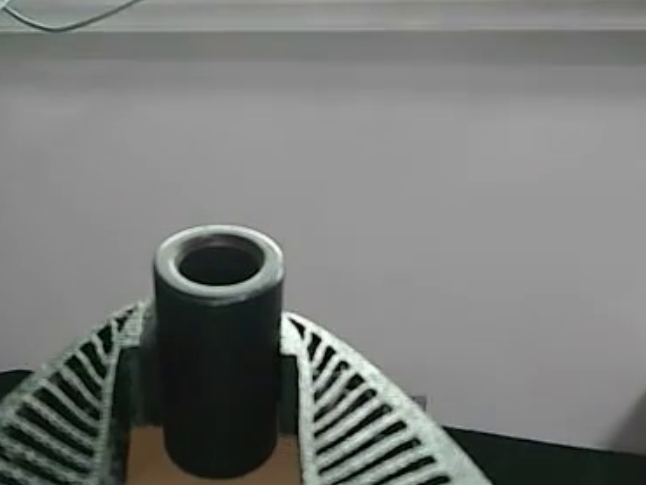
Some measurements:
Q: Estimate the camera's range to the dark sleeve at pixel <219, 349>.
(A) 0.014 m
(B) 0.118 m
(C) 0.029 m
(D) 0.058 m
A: B
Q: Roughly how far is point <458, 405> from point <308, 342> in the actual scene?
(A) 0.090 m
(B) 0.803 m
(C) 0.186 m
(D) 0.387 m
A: D
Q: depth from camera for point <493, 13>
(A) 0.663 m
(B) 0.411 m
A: B
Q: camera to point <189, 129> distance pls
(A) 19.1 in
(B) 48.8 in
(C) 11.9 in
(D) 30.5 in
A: A
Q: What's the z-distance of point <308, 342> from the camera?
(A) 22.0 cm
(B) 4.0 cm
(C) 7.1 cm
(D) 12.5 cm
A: D
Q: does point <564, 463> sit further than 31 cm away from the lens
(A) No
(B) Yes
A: B
